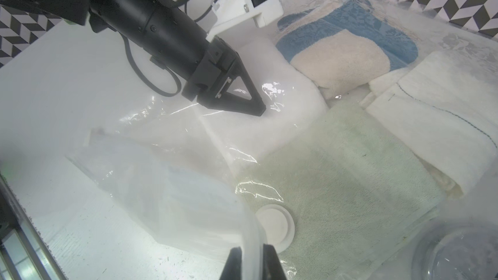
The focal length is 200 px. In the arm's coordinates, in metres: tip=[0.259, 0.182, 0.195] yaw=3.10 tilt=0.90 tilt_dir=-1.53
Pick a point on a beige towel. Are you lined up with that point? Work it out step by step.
Beige towel: pixel (340, 60)
Going straight down, the gripper lands at: (242, 251)
Error right in the picture: about 0.153 m
Error up in the picture: about 0.250 m
Picture right, in the arm's axes = (cos(yaw), sin(yaw)) = (cos(3.10), sin(3.10)) = (-0.999, 0.042)
Picture up, in the arm's axes = (-sin(yaw), cos(yaw)) = (-0.042, -0.999)
Move = error right * picture right + error up * picture up = 0.153 * (-0.999, 0.042) + 0.250 * (-0.042, -0.999) = (-0.163, -0.243) m
New position = tip + move = (0.259, 0.182) + (-0.163, -0.243) = (0.096, -0.061) m
Distance to move = sqrt((-0.163)^2 + (-0.243)^2) = 0.293 m
Lined up (within 0.02 m)? 0.293 >= 0.02, so no
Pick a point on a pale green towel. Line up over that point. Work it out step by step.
Pale green towel: pixel (355, 178)
Going straight down, the gripper lands at: (242, 251)
Error right in the picture: about 0.132 m
Error up in the picture: about 0.069 m
Picture right, in the arm's axes = (cos(yaw), sin(yaw)) = (cos(3.10), sin(3.10)) = (-0.999, 0.042)
Picture up, in the arm's axes = (-sin(yaw), cos(yaw)) = (-0.042, -0.999)
Move = error right * picture right + error up * picture up = 0.132 * (-0.999, 0.042) + 0.069 * (-0.042, -0.999) = (-0.135, -0.063) m
New position = tip + move = (0.259, 0.182) + (-0.135, -0.063) = (0.124, 0.119) m
Distance to move = sqrt((-0.135)^2 + (-0.063)^2) = 0.149 m
Already lined up (within 0.02 m)? 0.149 >= 0.02, so no
